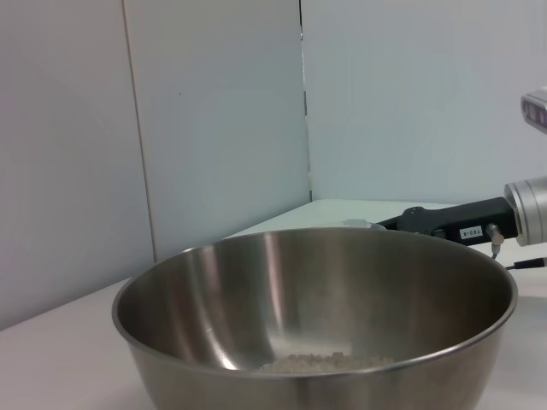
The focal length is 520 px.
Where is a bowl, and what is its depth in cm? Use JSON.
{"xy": [226, 307], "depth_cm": 37.9}
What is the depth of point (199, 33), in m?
0.723
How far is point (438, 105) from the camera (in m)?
0.843
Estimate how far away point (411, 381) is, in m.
0.207
